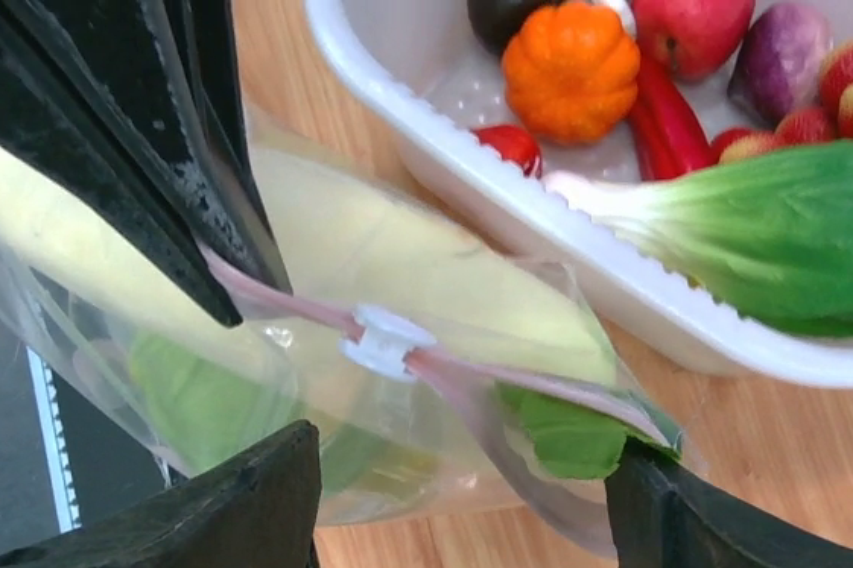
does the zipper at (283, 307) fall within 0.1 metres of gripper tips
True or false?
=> True.
